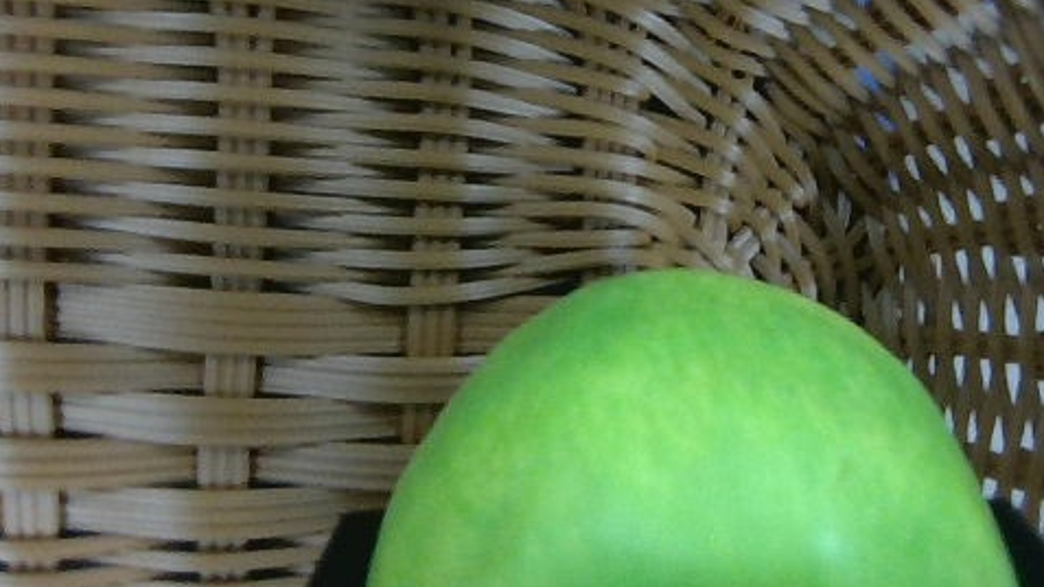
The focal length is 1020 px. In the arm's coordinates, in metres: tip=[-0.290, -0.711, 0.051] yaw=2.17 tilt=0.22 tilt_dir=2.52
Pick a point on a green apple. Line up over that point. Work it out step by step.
Green apple: at (690, 500)
Going straight down, the gripper lands at: (619, 467)
Offset right in the picture ≈ -0.010 m (as if seen from straight overhead; perspective puts the point's pixel right of the landing spot)
Offset up in the picture ≈ 0.023 m (as if seen from straight overhead; perspective puts the point's pixel below the landing spot)
Picture right, in the arm's axes = (cos(yaw), sin(yaw)) = (cos(2.17), sin(2.17)) = (-0.564, 0.826)
Picture up, in the arm's axes = (-sin(yaw), cos(yaw)) = (-0.826, -0.564)
Move = offset right · picture right + offset up · picture up = -0.010 · (-0.564, 0.826) + 0.023 · (-0.826, -0.564) = (-0.013, -0.021) m
Target = tip + move = (-0.290, -0.711) + (-0.013, -0.021) = (-0.303, -0.732) m
Length of the move = √((-0.013)² + (-0.021)²) = 0.025 m
Lined up before the move (within 0.02 m)? 0.025 ≥ 0.02, so no
